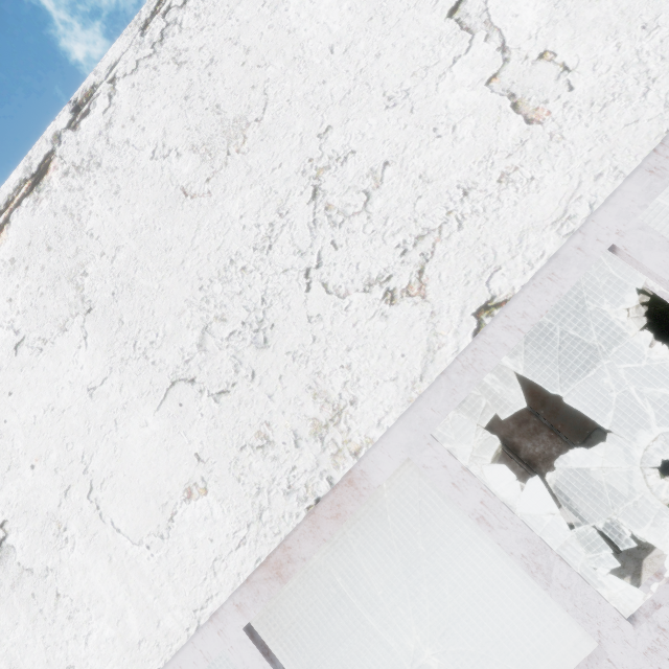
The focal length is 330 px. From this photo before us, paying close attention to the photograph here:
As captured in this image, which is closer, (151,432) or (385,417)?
(385,417)

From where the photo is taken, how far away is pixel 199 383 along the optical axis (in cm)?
176

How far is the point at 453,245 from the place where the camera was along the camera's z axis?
1.56 m

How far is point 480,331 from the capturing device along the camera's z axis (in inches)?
60.5

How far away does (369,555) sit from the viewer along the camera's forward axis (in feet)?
32.2

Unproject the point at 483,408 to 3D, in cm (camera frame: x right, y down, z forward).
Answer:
(335, 166, 752)

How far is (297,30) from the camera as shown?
1845 millimetres

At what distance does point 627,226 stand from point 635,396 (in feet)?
25.0

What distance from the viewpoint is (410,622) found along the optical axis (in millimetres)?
7523

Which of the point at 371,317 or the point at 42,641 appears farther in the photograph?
the point at 42,641

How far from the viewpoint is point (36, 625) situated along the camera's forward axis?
5.98 ft

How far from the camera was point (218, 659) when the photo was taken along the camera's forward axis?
64.7 ft

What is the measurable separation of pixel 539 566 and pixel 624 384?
7654 millimetres

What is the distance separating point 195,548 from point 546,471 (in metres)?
7.73

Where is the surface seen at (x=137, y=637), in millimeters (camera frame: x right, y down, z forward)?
(-999, 1535, 1696)

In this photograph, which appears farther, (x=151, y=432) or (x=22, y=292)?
(x=22, y=292)

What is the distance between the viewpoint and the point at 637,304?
9.66 metres

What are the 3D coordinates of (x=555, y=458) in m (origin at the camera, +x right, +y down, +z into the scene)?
(4.69, 2.63, 7.09)

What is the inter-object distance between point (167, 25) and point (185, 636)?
11.1ft

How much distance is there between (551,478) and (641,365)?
3.01 m

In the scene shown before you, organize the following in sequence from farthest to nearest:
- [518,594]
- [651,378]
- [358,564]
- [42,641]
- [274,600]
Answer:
[358,564] → [274,600] → [518,594] → [651,378] → [42,641]

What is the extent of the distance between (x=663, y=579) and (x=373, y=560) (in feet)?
28.8

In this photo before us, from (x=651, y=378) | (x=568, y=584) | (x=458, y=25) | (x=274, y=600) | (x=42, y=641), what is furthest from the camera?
(x=274, y=600)
